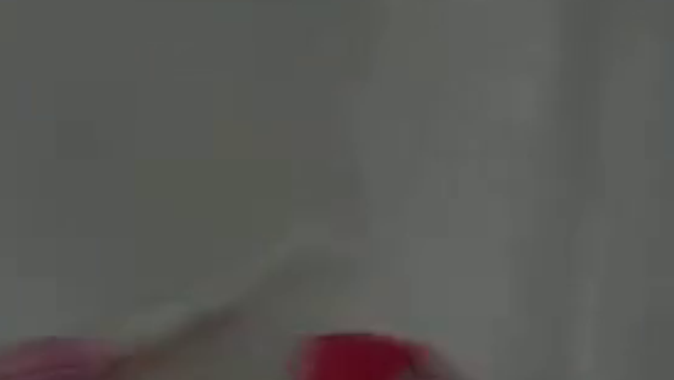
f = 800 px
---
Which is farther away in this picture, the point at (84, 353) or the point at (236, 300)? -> The point at (236, 300).
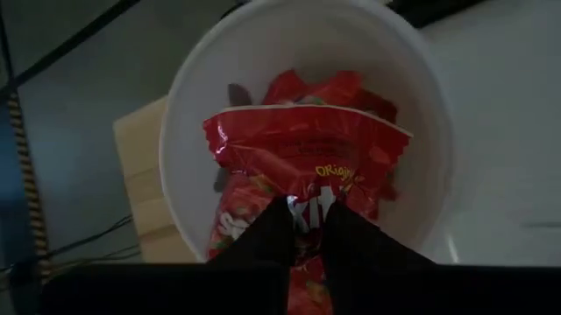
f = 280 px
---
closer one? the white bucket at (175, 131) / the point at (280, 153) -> The point at (280, 153).
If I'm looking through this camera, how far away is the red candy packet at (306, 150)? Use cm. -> 10.7 cm.
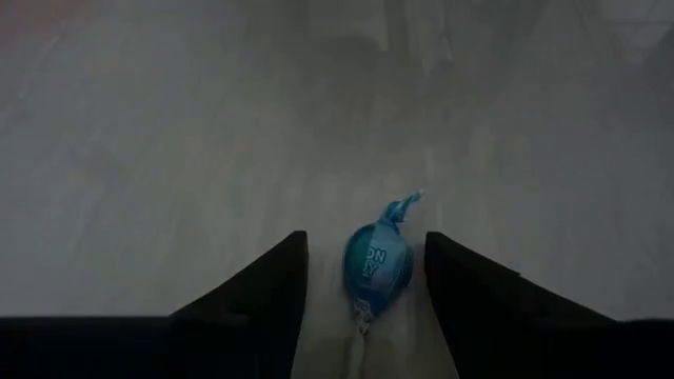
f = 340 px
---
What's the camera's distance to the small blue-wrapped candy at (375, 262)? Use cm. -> 10.0 cm.
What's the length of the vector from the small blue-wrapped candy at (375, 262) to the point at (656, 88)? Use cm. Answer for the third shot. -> 15.3 cm.
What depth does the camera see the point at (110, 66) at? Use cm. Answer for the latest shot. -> 15.4 cm.
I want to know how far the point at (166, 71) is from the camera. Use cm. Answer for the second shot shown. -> 131.6 cm.
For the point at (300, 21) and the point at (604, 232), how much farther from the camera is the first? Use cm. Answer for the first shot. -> 3.2 cm.
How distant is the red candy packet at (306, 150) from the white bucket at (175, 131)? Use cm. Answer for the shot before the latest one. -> 8.9 cm.
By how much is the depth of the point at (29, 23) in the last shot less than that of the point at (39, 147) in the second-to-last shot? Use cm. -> 157.0 cm.
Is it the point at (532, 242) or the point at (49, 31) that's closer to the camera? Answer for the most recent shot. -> The point at (532, 242).
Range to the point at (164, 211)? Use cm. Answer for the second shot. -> 31.2 cm.
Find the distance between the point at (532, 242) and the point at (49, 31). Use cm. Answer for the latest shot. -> 23.5 cm.
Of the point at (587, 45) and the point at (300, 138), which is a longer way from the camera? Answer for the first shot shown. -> The point at (587, 45).
